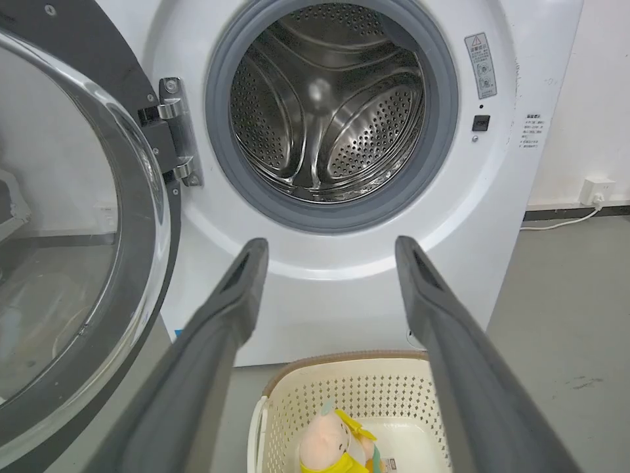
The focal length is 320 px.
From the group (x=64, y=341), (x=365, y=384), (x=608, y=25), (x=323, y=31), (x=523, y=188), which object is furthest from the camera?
(x=608, y=25)

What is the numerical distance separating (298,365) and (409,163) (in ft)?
1.168

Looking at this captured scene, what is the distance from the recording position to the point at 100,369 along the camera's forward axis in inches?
10.83

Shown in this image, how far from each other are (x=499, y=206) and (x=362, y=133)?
0.421m

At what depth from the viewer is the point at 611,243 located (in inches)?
38.11

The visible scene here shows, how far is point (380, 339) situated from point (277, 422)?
0.802 feet

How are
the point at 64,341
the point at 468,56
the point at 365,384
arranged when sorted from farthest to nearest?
the point at 365,384 > the point at 468,56 > the point at 64,341

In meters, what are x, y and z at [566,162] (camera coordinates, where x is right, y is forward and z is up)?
(0.850, 1.002, 0.250)

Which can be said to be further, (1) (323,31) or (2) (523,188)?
(1) (323,31)

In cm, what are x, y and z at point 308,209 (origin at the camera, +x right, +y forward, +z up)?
(-1.2, 51.4, 4.3)

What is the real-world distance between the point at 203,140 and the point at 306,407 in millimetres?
441

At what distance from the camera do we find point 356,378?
0.522m

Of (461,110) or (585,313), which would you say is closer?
(461,110)

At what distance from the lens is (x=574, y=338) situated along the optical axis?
26.66 inches

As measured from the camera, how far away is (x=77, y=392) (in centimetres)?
26.2

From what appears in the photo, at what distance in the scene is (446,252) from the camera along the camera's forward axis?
515mm

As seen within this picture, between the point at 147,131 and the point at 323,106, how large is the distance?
0.494 meters

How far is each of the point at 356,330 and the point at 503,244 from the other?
11.81 inches

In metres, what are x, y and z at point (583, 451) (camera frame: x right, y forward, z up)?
(0.444, 0.484, -0.359)

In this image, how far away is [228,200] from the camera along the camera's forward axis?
482 millimetres

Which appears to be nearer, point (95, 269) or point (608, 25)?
point (95, 269)

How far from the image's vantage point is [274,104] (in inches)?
29.64

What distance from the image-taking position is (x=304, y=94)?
2.466 feet
